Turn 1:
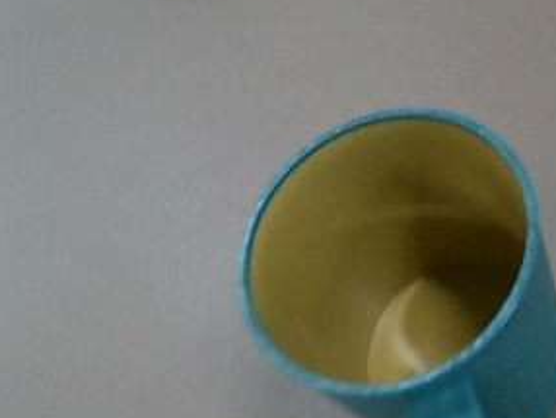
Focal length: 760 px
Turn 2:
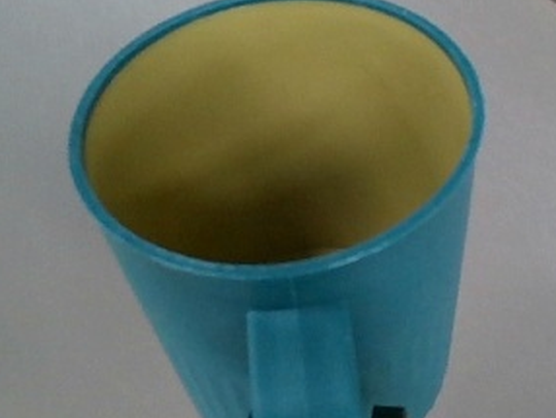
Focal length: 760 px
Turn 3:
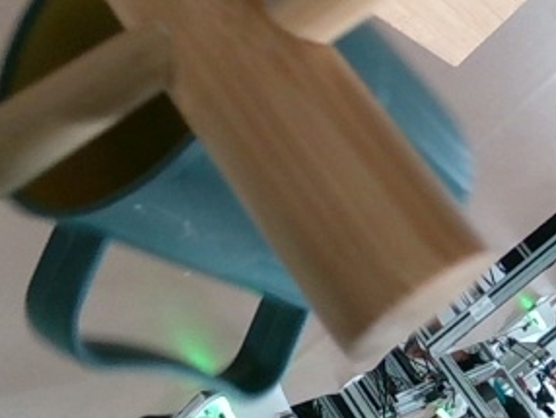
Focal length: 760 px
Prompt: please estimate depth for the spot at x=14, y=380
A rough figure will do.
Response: approx. 784 millimeters

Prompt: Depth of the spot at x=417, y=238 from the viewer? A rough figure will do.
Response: approx. 91 millimeters

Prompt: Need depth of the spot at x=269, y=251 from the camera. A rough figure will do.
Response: approx. 158 millimeters

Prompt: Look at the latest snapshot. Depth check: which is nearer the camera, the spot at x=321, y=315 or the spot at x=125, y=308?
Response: the spot at x=321, y=315

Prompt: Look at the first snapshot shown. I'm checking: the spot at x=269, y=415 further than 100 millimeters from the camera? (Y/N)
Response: Y

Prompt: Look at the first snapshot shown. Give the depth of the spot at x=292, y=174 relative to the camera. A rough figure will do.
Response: approx. 221 millimeters

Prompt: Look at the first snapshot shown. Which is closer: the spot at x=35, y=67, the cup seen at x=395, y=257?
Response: the cup seen at x=395, y=257

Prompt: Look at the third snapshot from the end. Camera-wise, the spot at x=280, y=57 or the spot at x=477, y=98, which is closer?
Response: the spot at x=477, y=98

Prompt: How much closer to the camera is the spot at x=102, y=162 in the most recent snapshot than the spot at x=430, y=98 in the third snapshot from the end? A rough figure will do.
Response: 206 millimeters

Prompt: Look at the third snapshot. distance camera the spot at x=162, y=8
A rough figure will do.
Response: approx. 111 millimeters

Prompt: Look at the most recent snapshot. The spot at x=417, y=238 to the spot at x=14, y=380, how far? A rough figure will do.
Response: approx. 763 millimeters

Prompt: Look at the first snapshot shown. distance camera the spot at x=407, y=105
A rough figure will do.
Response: approx. 341 millimeters

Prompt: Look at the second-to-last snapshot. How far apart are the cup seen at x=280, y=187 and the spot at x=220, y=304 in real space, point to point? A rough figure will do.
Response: approx. 68 millimeters

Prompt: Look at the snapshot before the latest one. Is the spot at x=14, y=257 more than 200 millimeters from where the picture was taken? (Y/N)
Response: Y

